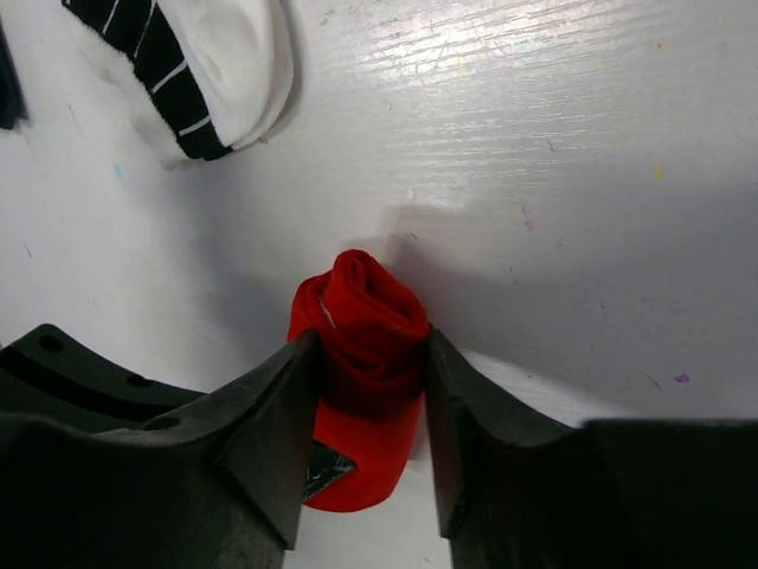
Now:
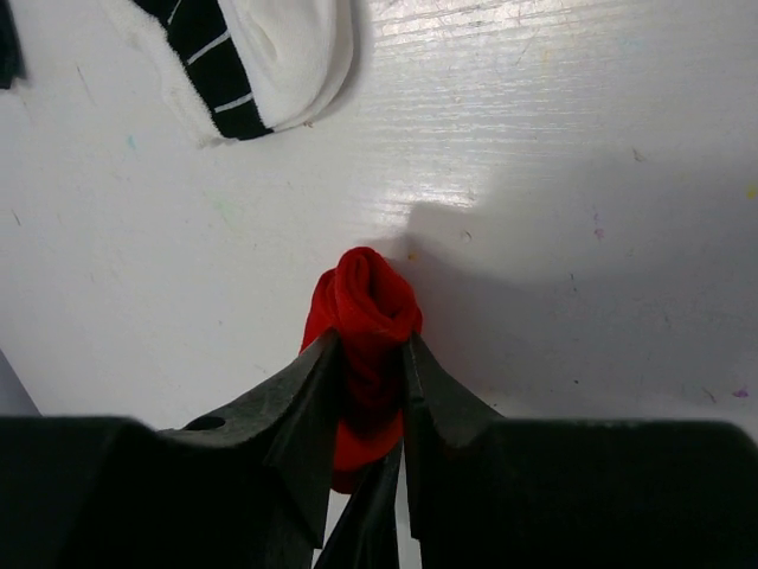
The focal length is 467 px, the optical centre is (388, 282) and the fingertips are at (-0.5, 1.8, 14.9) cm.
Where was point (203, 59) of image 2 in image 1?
[165, 87]
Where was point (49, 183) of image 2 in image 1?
[52, 214]
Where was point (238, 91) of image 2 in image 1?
[198, 115]
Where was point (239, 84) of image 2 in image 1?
[198, 108]
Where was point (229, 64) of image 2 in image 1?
[187, 90]
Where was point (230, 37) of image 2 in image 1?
[187, 65]
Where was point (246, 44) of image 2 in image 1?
[199, 70]
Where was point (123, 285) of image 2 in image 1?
[121, 307]
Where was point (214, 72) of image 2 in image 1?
[176, 99]
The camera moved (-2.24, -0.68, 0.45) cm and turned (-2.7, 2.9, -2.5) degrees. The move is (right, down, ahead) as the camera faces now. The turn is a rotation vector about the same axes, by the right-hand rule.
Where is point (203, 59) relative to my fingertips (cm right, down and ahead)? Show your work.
Match in image 1: (165, 87)
Lens distortion: small
With the camera's turn undone = (165, 87) rotated by (2.7, -2.9, 2.5) degrees = (140, 44)
Parallax in x = 140 - 203 = -63 px
Pixels from centre = 140 - 388 = -248 px
Depth = (focal length * move right - pixels from centre * move ahead) / parallax = (467 * (-2.24) - (-248) * 0.45) / (-63) = (-1046.08 - (-111.6)) / (-63) = -934.48 / (-63) = 14.8 cm
Right of the camera = (x - centre x) * depth / focal length = (203 - 388) * 14.8 / 467 = -5.9 cm
Down from the camera = (y - centre y) * depth / focal length = (59 - 282) * 14.8 / 467 = -7.1 cm
Offset = (right, down, depth) - fingertips = (-5.9, -7.1, 14.8) - (-0.5, 1.8, 14.9) = (-5.4, -8.9, -0.1) cm
Would the fingertips close on that exact spot? no
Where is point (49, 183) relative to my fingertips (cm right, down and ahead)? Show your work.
Match in image 1: (52, 214)
Lens distortion: small
With the camera's turn undone = (52, 214) rotated by (2.7, -2.9, 2.5) degrees = (15, 172)
Parallax in x = 15 - 49 = -34 px
Pixels from centre = 15 - 388 = -373 px
Depth = (focal length * move right - pixels from centre * move ahead) / parallax = (467 * (-2.24) - (-373) * 0.45) / (-34) = (-1046.08 - (-167.85)) / (-34) = -878.23 / (-34) = 25.8 cm
Right of the camera ≈ -19.0 cm
Down from the camera ≈ -5.6 cm
Offset = (right, down, depth) - fingertips = (-19.0, -5.6, 25.8) - (-0.5, 1.8, 14.9) = (-18.5, -7.4, 10.9) cm
Would the fingertips close on that exact spot? no
